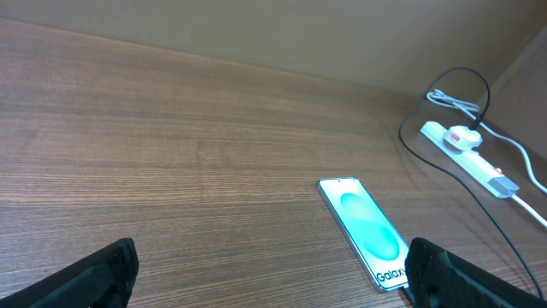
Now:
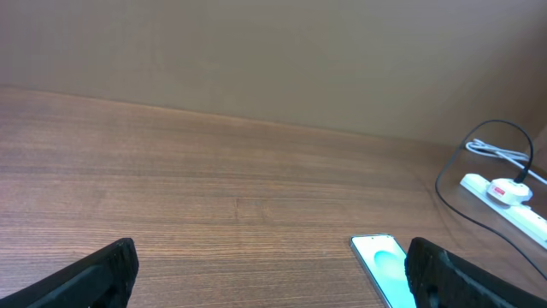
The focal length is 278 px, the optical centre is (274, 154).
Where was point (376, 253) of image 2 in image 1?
[342, 195]
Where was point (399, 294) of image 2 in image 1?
[363, 234]
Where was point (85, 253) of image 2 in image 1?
[13, 202]
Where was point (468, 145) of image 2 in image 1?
[429, 95]
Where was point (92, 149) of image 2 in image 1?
[15, 81]
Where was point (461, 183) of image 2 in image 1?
[421, 130]
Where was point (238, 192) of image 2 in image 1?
[200, 135]
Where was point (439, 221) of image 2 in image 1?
[401, 165]
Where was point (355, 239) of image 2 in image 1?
[322, 182]
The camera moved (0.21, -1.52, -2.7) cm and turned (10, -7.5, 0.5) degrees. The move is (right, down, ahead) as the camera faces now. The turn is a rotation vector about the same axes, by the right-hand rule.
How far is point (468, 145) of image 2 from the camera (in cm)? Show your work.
In image 1: (429, 95)
Lens distortion: small
With the camera's turn undone = (429, 95) rotated by (-10, 7.5, -0.5) degrees = (476, 140)
Parallax in x = 476 - 468 = 8 px, too small to triangulate
Depth by eye ≈ 82.3 cm
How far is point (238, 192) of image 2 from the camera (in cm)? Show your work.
In image 1: (200, 135)
Lens distortion: small
With the camera's turn undone = (200, 135) rotated by (-10, 7.5, -0.5) degrees = (238, 184)
Parallax in y = 184 - 192 = -8 px, too small to triangulate
Depth by eye ≈ 40.2 cm
